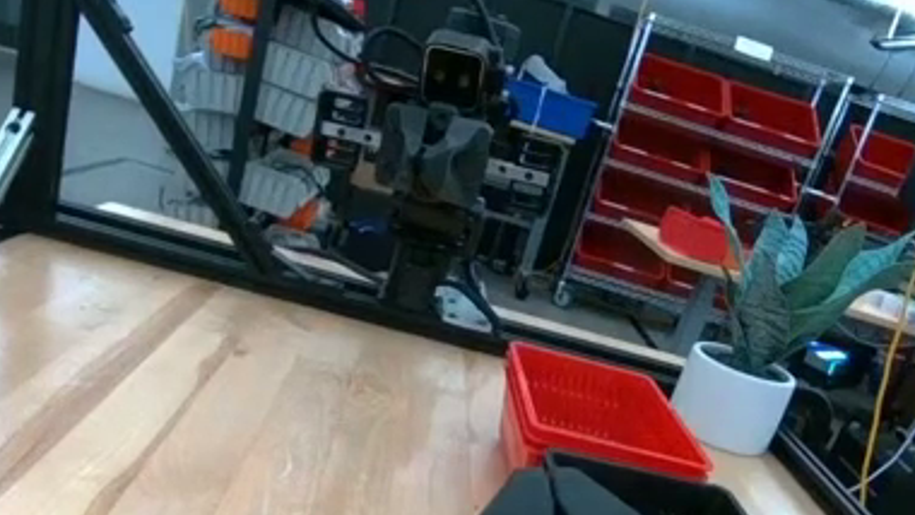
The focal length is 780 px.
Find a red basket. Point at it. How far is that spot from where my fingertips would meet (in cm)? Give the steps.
Where the fingertips would meet: pixel (541, 499), depth ≈ 10.9 cm
Red basket: pixel (675, 87), depth ≈ 382.4 cm
Ahead = object depth - fingertip depth = 382.4 - 10.9 = 371.5 cm
Right of the fingertips ≈ 101.8 cm
Down from the fingertips ≈ -139.2 cm
Straight-line distance = sqrt(ahead^2 + right^2 + down^2) = sqrt(371.5^2 + 101.8^2 + (-139.2)^2) = 409.6 cm
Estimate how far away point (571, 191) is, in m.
4.116
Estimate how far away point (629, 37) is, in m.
3.956
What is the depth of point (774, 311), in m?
0.654
